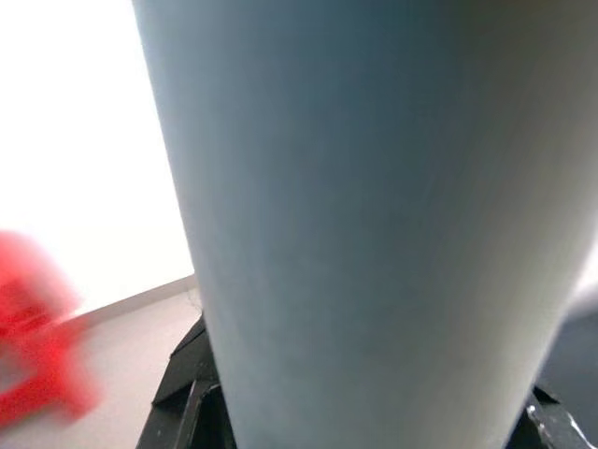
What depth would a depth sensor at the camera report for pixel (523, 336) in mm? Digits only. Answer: 57
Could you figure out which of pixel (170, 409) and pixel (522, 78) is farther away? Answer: pixel (170, 409)
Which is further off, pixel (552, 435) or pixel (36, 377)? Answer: pixel (36, 377)
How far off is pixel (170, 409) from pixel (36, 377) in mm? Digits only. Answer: 1011
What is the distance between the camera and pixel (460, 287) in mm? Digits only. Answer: 47
